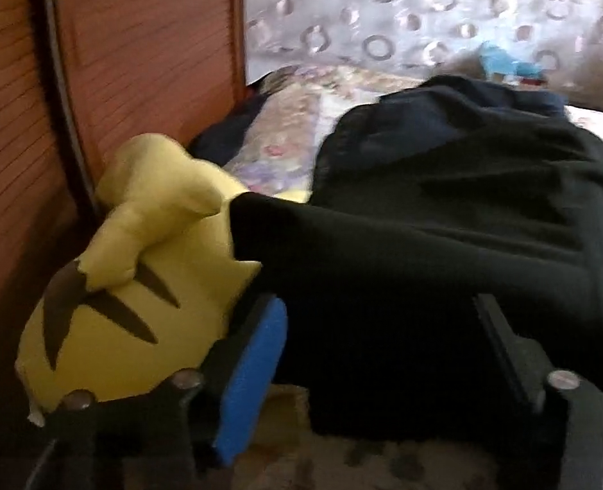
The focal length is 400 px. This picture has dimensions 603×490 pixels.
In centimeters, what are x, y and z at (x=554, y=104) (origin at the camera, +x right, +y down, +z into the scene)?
(20.9, -11.6, 26.8)

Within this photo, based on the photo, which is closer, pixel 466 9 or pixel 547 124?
pixel 547 124

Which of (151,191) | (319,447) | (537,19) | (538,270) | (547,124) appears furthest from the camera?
(537,19)

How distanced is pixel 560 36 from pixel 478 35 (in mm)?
459

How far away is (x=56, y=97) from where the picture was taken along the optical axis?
0.471 metres

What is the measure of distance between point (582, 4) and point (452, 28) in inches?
28.74

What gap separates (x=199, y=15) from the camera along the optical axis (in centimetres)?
79.8

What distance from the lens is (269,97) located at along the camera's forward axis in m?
1.090

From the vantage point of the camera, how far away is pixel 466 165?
0.204 m

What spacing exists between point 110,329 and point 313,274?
0.266 metres

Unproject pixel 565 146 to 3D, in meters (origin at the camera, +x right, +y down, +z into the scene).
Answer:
(0.158, -0.058, 0.196)

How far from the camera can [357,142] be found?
0.823 feet

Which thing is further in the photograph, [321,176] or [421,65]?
[421,65]

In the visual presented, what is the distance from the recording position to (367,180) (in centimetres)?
21.6

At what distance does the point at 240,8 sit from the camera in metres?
0.995

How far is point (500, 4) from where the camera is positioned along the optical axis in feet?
4.933

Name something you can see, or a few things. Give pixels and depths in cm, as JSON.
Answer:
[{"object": "yellow plush toy", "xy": [127, 288], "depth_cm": 36.9}, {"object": "navy garment", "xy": [467, 102], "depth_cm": 27.0}]

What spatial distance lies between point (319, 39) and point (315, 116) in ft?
3.569
